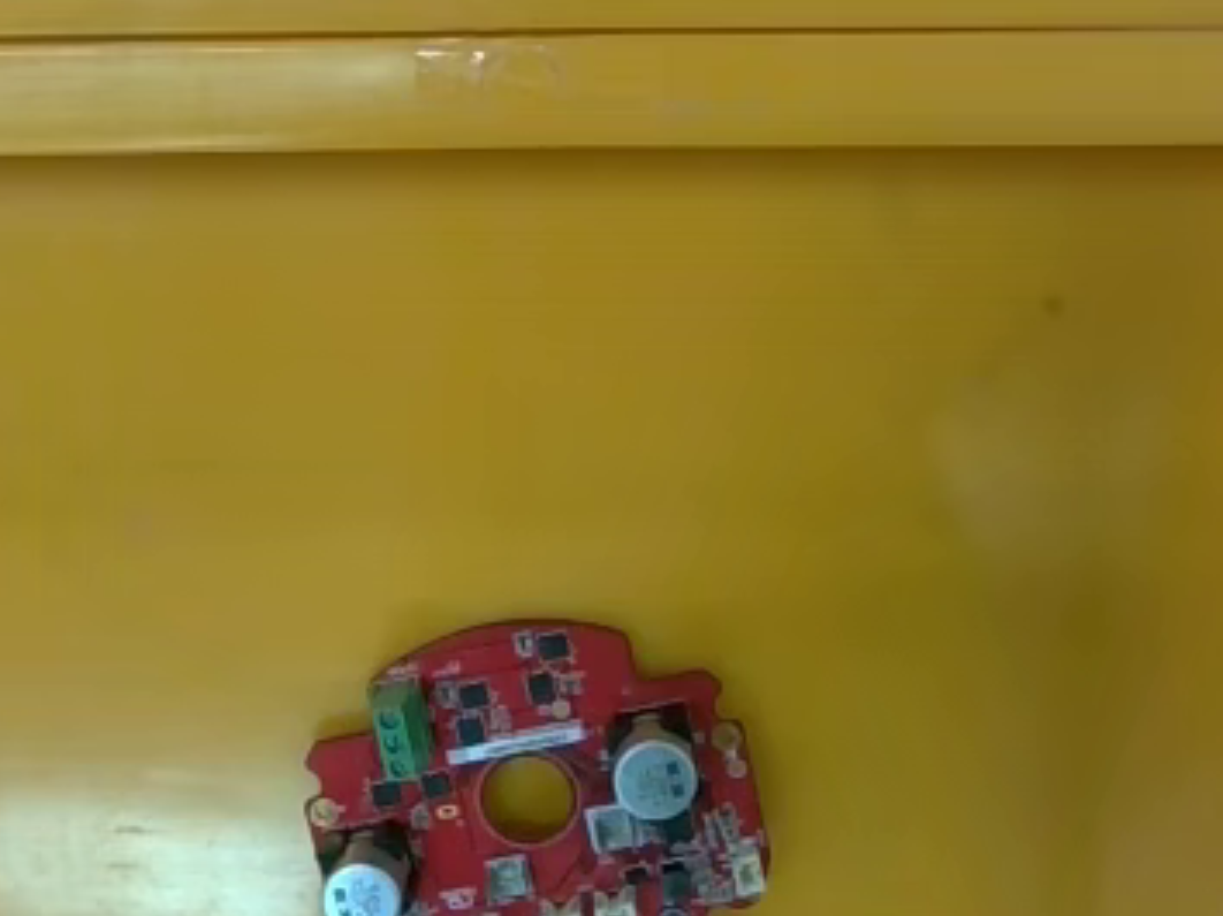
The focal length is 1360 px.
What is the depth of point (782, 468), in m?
0.264
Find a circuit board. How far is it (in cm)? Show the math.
Location: (426, 834)
Edge pixels: (325, 878), (754, 783)
Size in the image = √((754 − 325)² + (878 − 783)²) = 439 px
Physical size ≈ 8.7 cm
Distance from the camera = focal length × physical size / size in the image = 1360 × 8.7 / 439 = 27.0 cm
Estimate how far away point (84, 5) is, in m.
0.181
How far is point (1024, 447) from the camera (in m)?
0.261
